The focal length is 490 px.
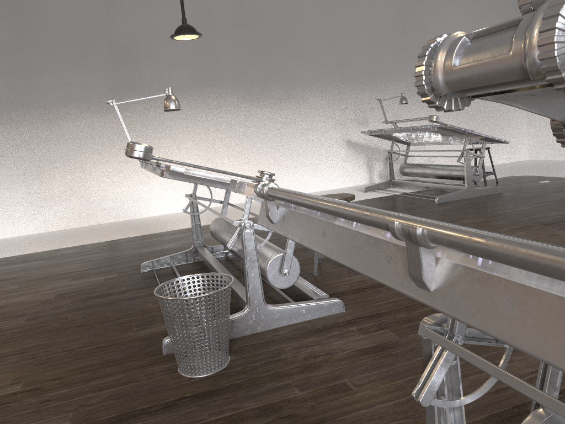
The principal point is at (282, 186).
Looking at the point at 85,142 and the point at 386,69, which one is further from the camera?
the point at 386,69

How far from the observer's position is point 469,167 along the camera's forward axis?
584 centimetres

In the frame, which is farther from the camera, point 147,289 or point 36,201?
point 36,201

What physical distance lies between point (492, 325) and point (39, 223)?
7299 millimetres

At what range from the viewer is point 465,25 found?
29.0 feet

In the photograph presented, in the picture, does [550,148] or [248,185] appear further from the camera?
[550,148]

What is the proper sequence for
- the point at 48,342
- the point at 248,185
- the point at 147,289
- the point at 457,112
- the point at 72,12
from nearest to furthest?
the point at 248,185 → the point at 48,342 → the point at 147,289 → the point at 72,12 → the point at 457,112

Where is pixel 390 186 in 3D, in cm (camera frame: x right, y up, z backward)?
(167, -1, -752)

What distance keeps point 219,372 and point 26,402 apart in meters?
0.80

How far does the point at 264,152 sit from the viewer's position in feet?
25.4

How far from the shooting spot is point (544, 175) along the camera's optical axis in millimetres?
7105

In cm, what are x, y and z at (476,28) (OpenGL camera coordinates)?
(354, 287, -892)

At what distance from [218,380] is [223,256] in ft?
7.15

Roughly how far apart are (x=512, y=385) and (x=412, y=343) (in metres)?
1.52

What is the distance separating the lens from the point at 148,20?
7.02 metres

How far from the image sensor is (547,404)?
70cm

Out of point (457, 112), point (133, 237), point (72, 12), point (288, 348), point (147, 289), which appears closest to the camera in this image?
point (288, 348)

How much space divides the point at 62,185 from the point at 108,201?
0.66m

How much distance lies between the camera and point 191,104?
7299 mm

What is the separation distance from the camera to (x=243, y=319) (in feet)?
8.13

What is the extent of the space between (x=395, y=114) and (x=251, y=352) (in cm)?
685

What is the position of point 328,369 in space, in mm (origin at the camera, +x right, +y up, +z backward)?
(191, -766, -2050)

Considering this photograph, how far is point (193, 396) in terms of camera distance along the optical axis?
6.39 ft
